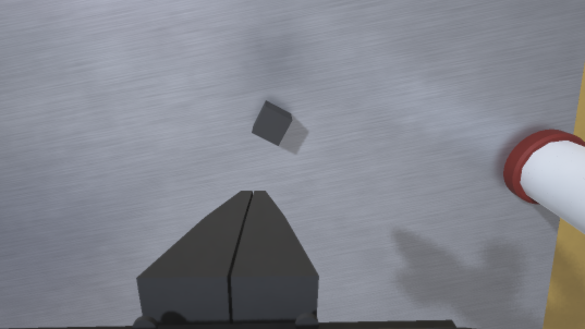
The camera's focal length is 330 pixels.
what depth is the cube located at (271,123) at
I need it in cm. Around 33.9 centimetres.
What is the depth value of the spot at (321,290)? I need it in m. Around 0.461 metres.
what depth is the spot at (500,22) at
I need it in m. Around 0.343 metres.
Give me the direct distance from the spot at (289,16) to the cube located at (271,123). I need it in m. Around 0.106 metres.
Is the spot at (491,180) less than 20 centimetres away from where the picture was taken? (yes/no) No.
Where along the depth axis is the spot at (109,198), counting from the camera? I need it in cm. Around 39.4 centimetres.
